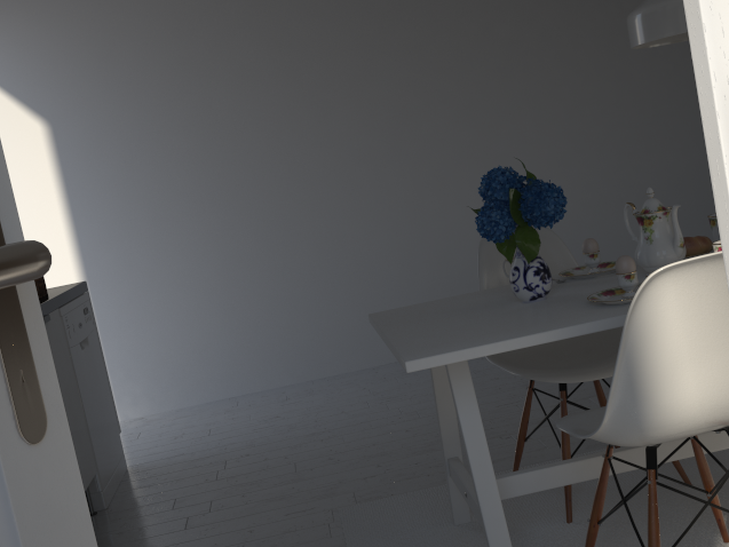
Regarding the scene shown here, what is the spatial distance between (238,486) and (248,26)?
103 inches

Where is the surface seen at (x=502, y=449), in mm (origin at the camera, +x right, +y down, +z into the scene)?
(499, 633, 3639)

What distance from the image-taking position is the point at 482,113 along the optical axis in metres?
5.53

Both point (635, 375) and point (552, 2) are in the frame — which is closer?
point (635, 375)

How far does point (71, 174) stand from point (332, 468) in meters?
2.44

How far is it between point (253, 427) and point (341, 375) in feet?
2.94

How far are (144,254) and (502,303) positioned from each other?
3160 millimetres

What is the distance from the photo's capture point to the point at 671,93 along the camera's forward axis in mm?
5617

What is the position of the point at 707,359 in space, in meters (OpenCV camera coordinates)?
(0.67, 0.17, 1.98)

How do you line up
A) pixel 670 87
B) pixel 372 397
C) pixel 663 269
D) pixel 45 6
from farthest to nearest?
1. pixel 670 87
2. pixel 45 6
3. pixel 372 397
4. pixel 663 269

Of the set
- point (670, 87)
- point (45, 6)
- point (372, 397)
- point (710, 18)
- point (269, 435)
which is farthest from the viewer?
point (670, 87)

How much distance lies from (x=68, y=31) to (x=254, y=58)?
0.97 meters

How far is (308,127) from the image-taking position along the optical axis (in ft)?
17.9

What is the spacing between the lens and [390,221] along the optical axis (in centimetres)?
553

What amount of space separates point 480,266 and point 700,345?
1239 mm

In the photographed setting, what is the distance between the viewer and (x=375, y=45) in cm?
545

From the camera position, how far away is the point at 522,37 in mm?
5515

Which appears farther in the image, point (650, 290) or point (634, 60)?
point (634, 60)

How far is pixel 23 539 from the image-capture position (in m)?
0.79

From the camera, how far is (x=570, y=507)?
9.26 feet

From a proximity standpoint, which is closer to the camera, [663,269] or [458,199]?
[663,269]

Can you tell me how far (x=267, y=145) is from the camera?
544 centimetres

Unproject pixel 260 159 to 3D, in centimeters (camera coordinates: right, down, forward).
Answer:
(-56, -61, 544)
